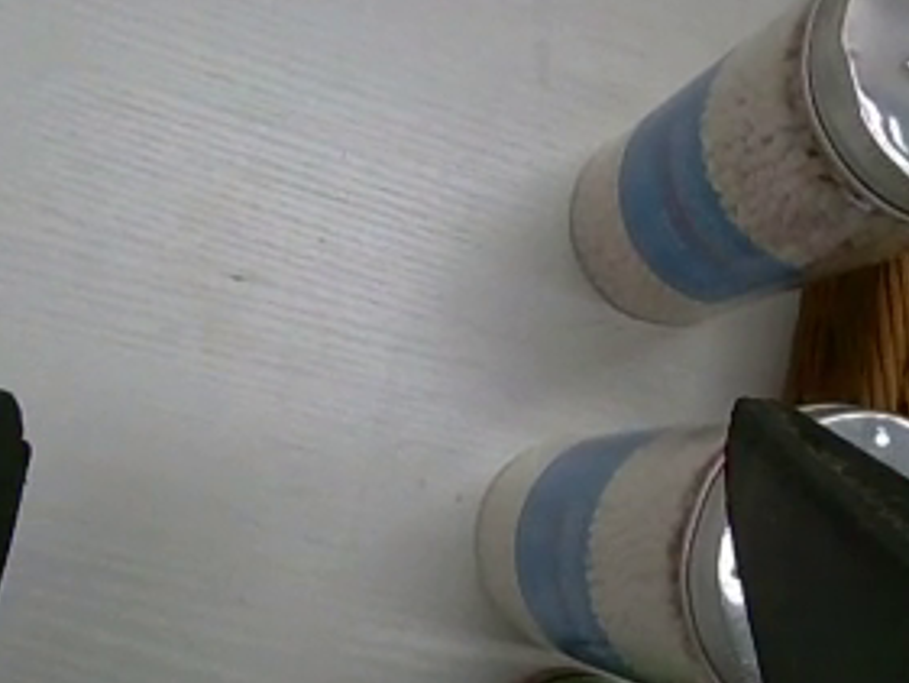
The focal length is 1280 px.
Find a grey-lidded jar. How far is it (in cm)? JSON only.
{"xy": [900, 114], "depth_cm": 23.0}
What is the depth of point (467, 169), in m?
0.367
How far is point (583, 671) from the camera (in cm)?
34.6
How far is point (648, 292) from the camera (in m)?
0.346
